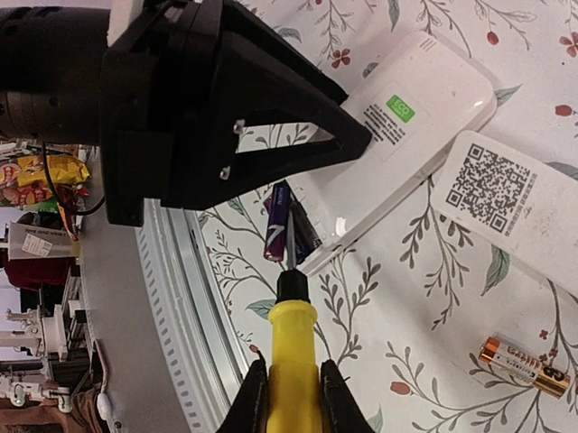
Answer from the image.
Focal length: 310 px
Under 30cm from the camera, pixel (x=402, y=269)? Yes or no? yes
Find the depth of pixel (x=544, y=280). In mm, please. From the viewpoint of this photo, pixel (x=544, y=280) is 93mm away.
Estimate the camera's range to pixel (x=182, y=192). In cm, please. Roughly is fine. The distance between the lens and pixel (x=182, y=192) is 11cm.
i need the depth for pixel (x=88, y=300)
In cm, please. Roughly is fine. From the lens, pixel (x=88, y=300) is about 52cm away.
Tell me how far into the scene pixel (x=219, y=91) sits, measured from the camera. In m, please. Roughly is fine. The camera is separated from pixel (x=219, y=91) by 0.08m.
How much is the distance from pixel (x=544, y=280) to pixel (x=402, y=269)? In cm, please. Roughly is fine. The vector from pixel (x=544, y=280) to pixel (x=402, y=269) has a length of 7cm.
